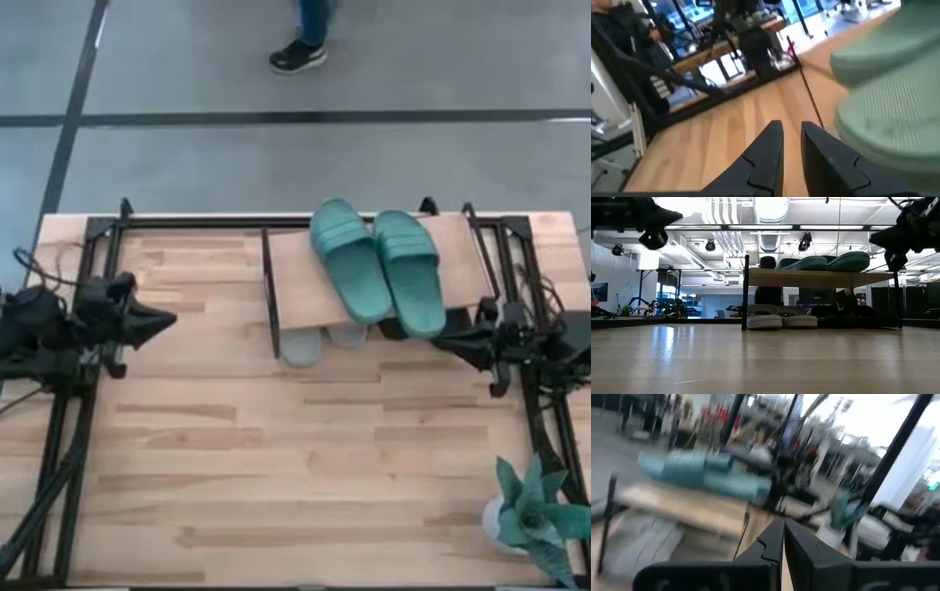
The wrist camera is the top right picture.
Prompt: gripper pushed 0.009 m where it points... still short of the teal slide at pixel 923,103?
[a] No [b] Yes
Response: [b] Yes

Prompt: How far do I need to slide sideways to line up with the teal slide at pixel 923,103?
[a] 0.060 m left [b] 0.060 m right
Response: [b] 0.060 m right

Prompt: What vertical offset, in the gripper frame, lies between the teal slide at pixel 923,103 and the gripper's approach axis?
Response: 0.004 m up

